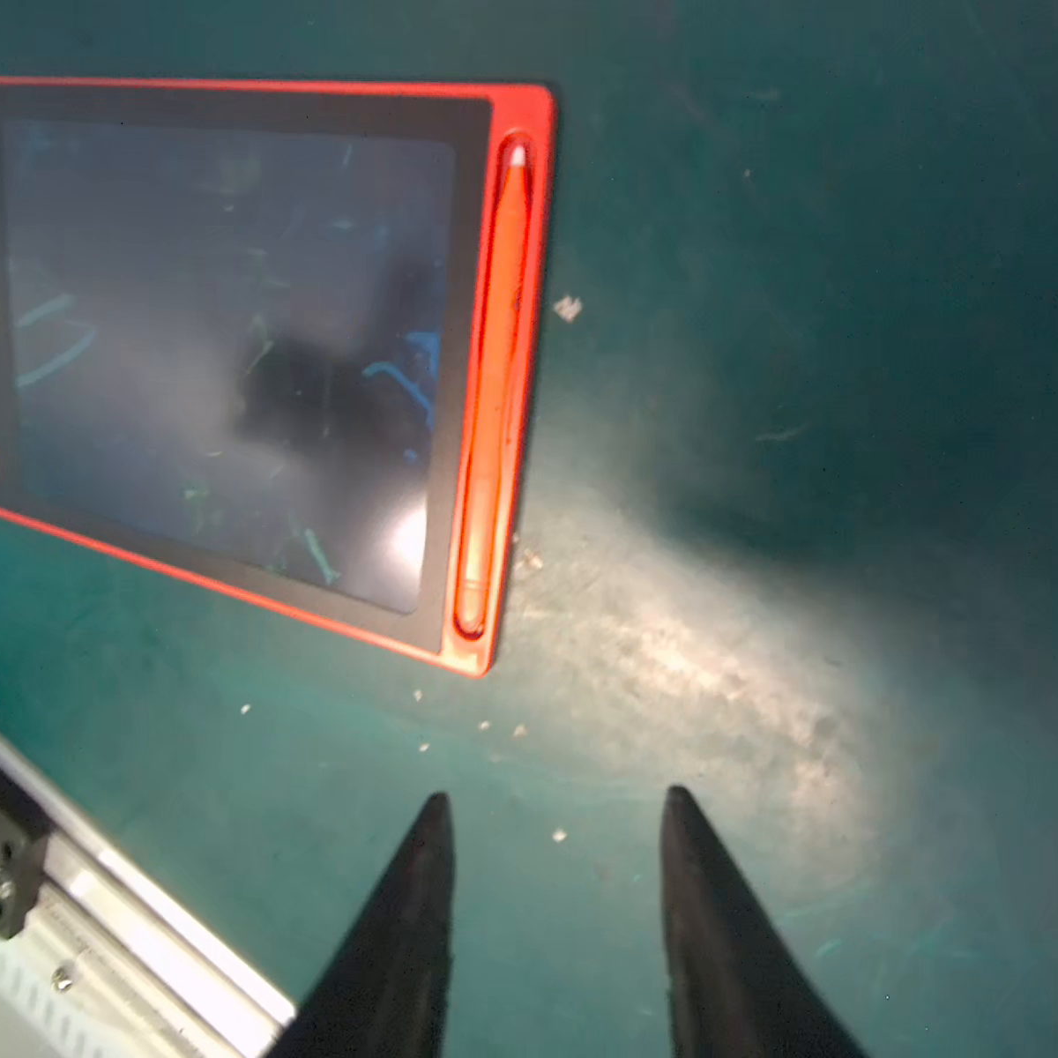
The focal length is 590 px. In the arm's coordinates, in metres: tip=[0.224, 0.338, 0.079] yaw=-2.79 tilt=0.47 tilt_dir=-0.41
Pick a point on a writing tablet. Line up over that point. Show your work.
Writing tablet: at (230, 275)
Spot straight below the gripper: (651, 669)
Offset right in the image ≈ -0.131 m
Offset up in the image ≈ 0.100 m
Image right, in the arm's axes = (cos(yaw), sin(yaw)) = (cos(-2.79), sin(-2.79)) = (-0.939, -0.344)
Image up, in the arm's axes = (-sin(yaw), cos(yaw)) = (0.344, -0.939)
Move = offset right * image right + offset up * image up = -0.131 * (-0.939, -0.344) + 0.100 * (0.344, -0.939) = (0.157, -0.049) m
Target = tip + move = (0.224, 0.338) + (0.157, -0.049) = (0.381, 0.289) m
Distance to move = sqrt(0.157^2 + (-0.049)^2) = 0.164 m
Lined up already (within 0.02 m)? 0.164 >= 0.02, so no
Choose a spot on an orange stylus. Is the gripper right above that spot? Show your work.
Orange stylus: at (496, 386)
Spot straight below the gripper: (651, 669)
Offset right in the image ≈ -0.042 m
Offset up in the image ≈ 0.069 m
Image right, in the arm's axes = (cos(yaw), sin(yaw)) = (cos(-2.79), sin(-2.79)) = (-0.939, -0.344)
Image up, in the arm's axes = (-sin(yaw), cos(yaw)) = (0.344, -0.939)
Move = offset right * image right + offset up * image up = -0.042 * (-0.939, -0.344) + 0.069 * (0.344, -0.939) = (0.063, -0.050) m
Target = tip + move = (0.224, 0.338) + (0.063, -0.050) = (0.287, 0.288) m
Distance to move = sqrt(0.063^2 + (-0.050)^2) = 0.080 m
Lined up (within 0.02 m)? 0.080 >= 0.02, so no
